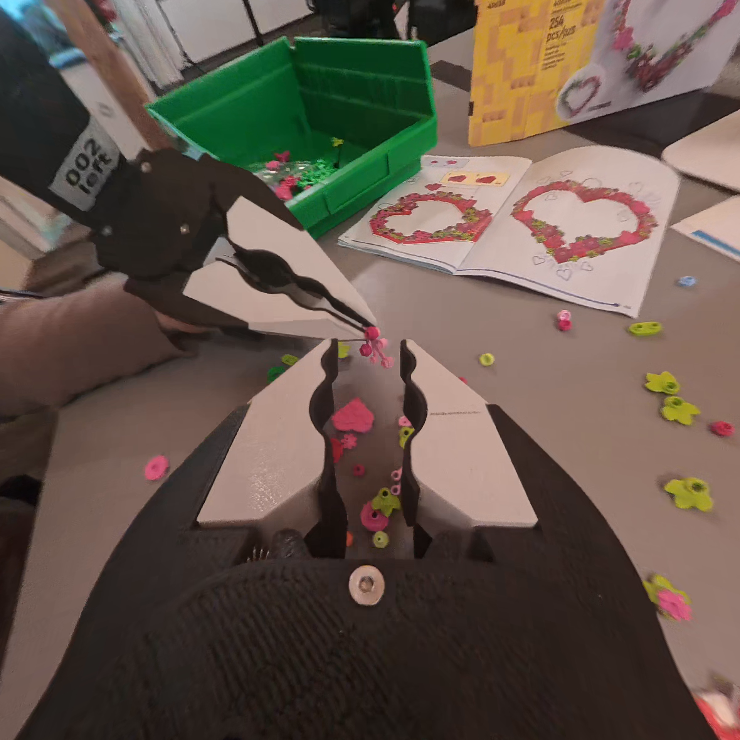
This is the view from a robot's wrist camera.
Q: What distance separates point column 656, row 66 from the camera?
[A] 301 millimetres [B] 506 millimetres [C] 179 millimetres
A: A
Q: Looking at this photo, is point column 138, row 70 or point column 156, row 157 farther from where the picture was taken?
[A] point column 156, row 157 [B] point column 138, row 70
A: B
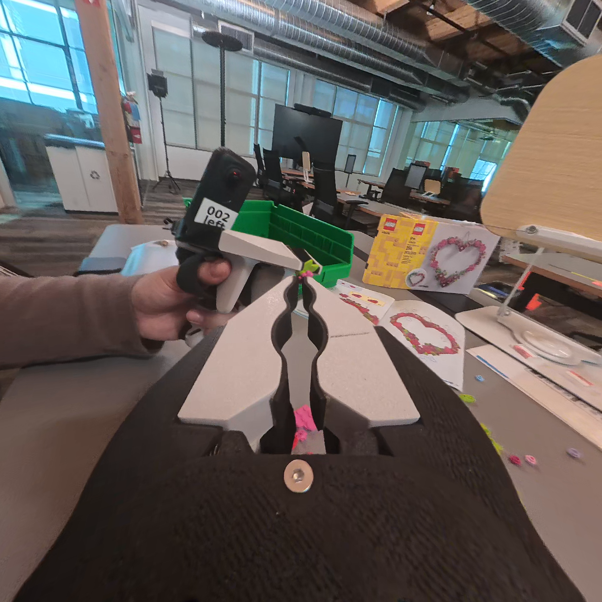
Q: What distance separates point column 66, row 255 from the camera?
[A] 2129 millimetres [B] 4411 millimetres [C] 9137 millimetres
A: A
Q: Looking at this photo, is point column 477, row 348 or point column 88, row 322 farther from where the picture was taken?
[A] point column 88, row 322 [B] point column 477, row 348
A: B
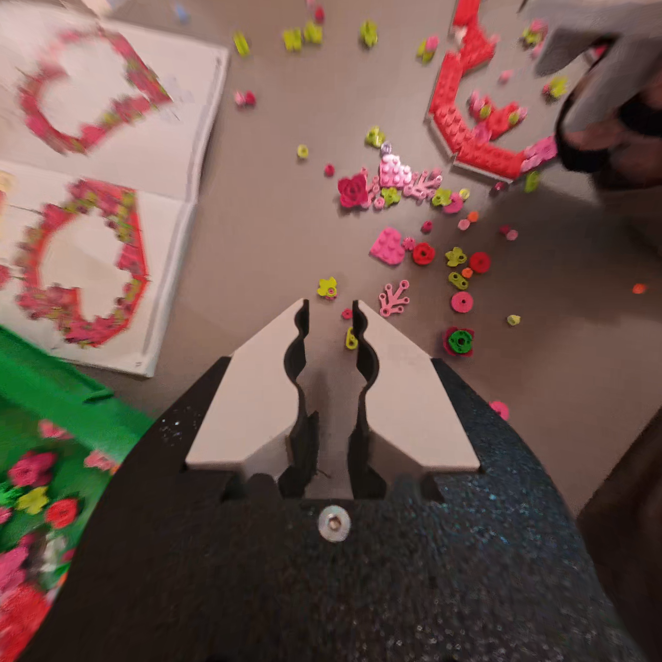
Q: What distance separates point column 172, row 319 from the camera?
[A] 195 millimetres [B] 460 millimetres [C] 707 millimetres [D] 299 millimetres
A: A
Q: Looking at this photo, is point column 642, row 176 or point column 84, row 21 farther from where the picture was taken?
[A] point column 642, row 176 [B] point column 84, row 21
A: B
